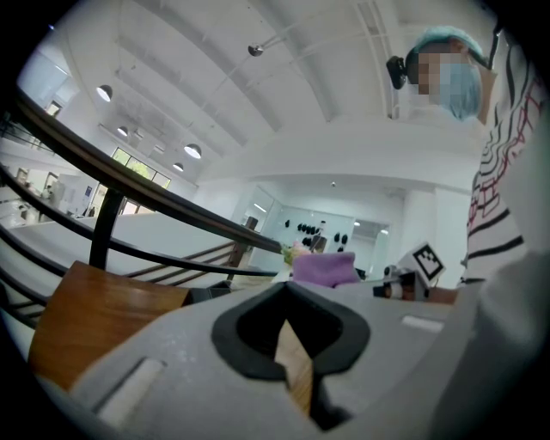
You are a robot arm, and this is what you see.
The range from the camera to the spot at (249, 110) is 3.27 meters.
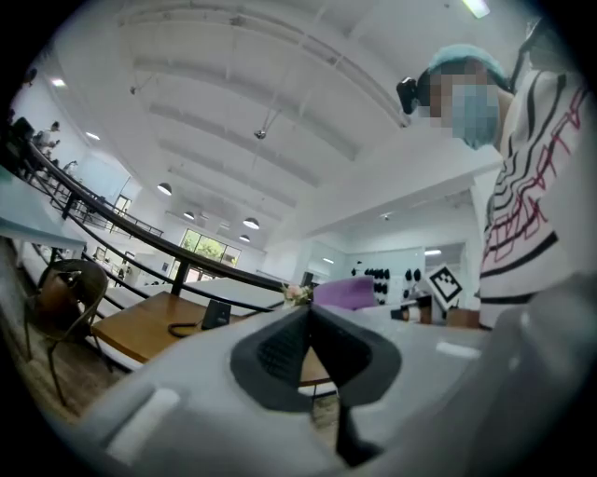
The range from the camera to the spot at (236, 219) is 7.29 meters.
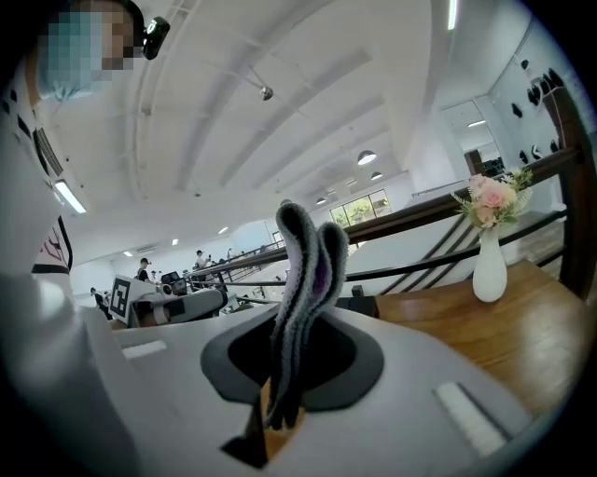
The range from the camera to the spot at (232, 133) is 3.43 meters.
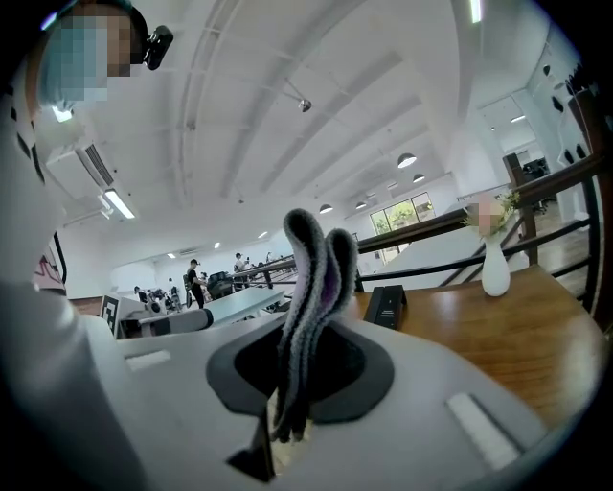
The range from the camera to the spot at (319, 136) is 4.12 meters.
